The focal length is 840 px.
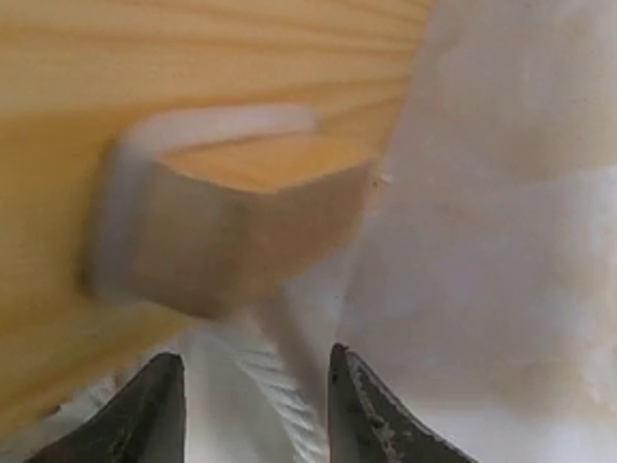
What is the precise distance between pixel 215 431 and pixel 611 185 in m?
0.086

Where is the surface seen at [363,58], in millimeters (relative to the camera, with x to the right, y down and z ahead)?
(7, -22, 106)

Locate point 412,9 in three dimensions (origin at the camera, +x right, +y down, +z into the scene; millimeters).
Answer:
(15, -32, 124)

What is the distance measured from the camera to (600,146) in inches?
5.23

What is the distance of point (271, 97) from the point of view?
7.9 cm

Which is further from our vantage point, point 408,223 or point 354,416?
point 408,223

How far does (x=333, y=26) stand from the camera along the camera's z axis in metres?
0.090

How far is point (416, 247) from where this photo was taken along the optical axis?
145 millimetres

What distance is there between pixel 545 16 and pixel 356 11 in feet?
0.159

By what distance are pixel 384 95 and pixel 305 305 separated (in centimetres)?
4.5

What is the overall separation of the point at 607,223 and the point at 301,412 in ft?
0.208

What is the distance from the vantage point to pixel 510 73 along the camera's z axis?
135 millimetres

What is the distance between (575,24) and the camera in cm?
13.1

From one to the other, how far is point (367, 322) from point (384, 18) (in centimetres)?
5.9

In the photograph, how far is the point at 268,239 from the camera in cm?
6.0

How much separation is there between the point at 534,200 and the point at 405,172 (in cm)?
2.1

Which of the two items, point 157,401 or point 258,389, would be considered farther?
point 258,389

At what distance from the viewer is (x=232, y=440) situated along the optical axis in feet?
0.532

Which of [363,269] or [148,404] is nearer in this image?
[148,404]

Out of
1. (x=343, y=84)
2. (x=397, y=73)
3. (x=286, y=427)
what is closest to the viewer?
(x=343, y=84)

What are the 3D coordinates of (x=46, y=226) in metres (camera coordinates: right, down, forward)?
(-0.016, 0.000, 0.050)

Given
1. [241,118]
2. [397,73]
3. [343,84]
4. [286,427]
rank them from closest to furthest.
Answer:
[241,118] < [343,84] < [397,73] < [286,427]

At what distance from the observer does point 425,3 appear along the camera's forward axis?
131 mm
